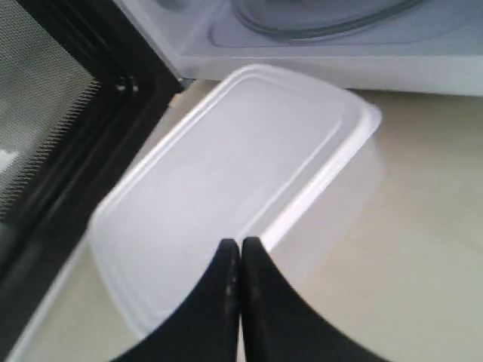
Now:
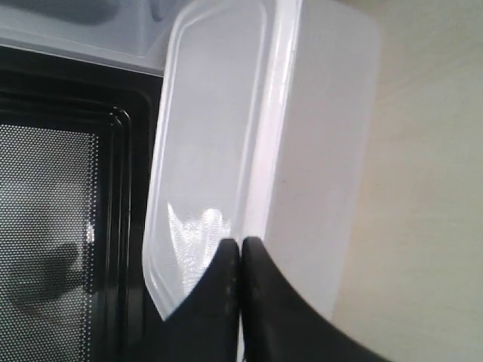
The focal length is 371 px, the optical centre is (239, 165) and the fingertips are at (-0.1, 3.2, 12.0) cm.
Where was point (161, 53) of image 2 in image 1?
[195, 68]
